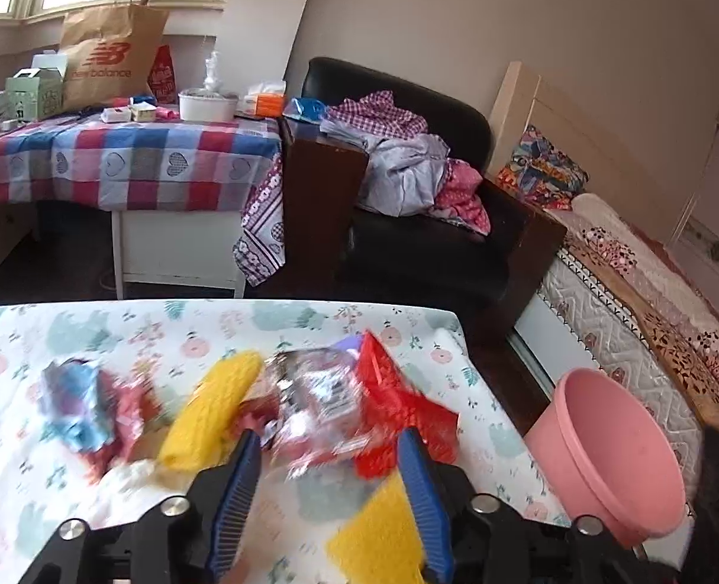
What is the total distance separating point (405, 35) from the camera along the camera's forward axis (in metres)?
1.237

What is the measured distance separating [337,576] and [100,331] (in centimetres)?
24.8

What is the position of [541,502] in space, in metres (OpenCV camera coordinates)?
(0.152, 0.162, 0.231)

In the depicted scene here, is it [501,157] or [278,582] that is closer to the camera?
[278,582]

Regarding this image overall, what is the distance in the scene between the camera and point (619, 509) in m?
0.200

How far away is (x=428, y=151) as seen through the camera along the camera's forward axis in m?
1.094

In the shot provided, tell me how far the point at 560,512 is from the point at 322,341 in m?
0.256

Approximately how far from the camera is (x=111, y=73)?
764 mm

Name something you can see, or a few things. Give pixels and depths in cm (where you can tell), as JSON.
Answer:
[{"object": "red plastic bag", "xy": [395, 412], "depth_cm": 21.0}, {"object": "clear wrapper", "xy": [318, 400]}, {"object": "checked-cloth table", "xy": [99, 163], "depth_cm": 63.5}, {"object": "pink bin", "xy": [614, 453], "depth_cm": 36.3}, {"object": "black armchair", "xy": [431, 122], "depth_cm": 129.0}, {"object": "bed", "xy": [661, 311]}]

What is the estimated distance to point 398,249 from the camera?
0.946 meters

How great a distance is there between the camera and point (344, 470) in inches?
8.71

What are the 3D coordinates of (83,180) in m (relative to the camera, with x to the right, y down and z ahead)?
(-0.621, -0.288, 0.638)

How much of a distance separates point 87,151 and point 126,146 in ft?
0.325

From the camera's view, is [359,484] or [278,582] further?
[359,484]

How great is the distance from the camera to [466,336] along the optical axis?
1204 millimetres

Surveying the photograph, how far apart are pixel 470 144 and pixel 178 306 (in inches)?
55.91

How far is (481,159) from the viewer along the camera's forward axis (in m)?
1.442
